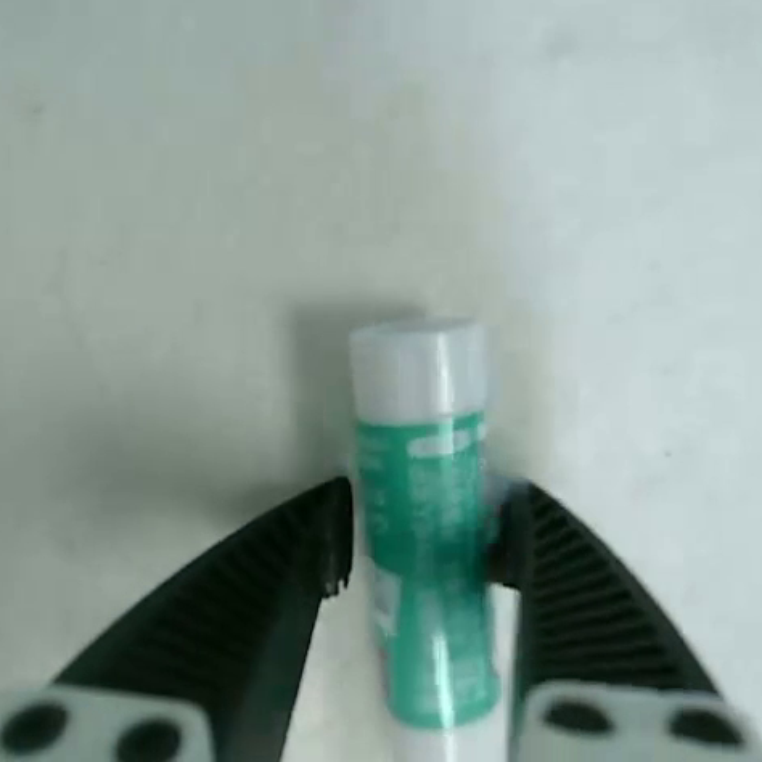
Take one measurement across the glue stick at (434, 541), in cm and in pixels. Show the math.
Physical size ≈ 2.2 cm
Endpoints: (367, 545), (486, 538)
Size in the image = √((486 − 367)² + (545 − 538)²) = 119 px
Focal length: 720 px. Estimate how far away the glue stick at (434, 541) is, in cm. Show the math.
Depth = focal length × physical size / size in the image = 720 × 2.2 / 119 = 13.3 cm
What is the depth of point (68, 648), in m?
0.15
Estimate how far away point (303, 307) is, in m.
0.14
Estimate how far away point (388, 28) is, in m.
0.12
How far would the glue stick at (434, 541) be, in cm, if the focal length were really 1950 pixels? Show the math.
Depth = focal length × physical size / size in the image = 1950 × 2.2 / 119 = 36.1 cm
